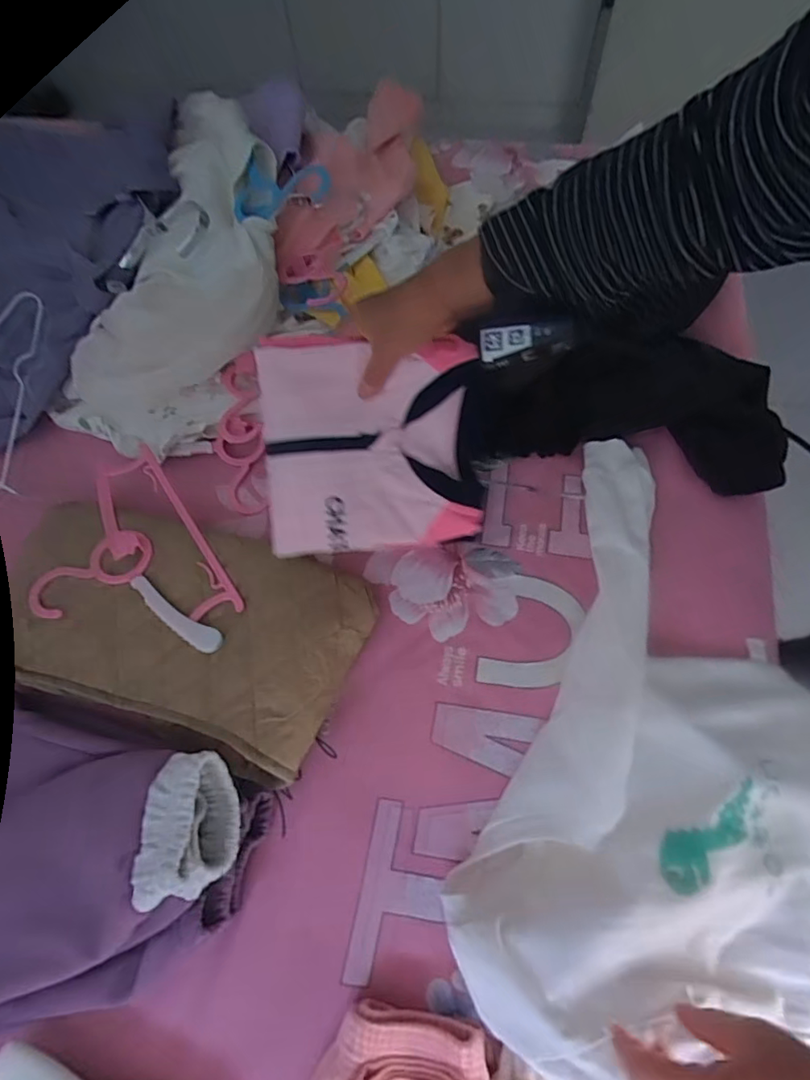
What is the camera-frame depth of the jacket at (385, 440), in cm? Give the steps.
Opposite edges: (268, 487), (483, 487)
Physical size parallel to the image plane ≈ 18.3 cm
Size in the image = 483 − 268 = 215 px
Focal length ≈ 550 px
Distance from the camera = focal length × physical size / size in the image = 550 × 18.3 / 215 = 46.8 cm
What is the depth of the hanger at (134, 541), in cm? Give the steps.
Opposite edges: (146, 447), (40, 619)
Physical size parallel to the image plane ≈ 18.7 cm
Size in the image = √((146 − 40)² + (619 − 447)²) = 202 px
Distance from the camera = focal length × physical size / size in the image = 550 × 18.7 / 202 = 50.9 cm
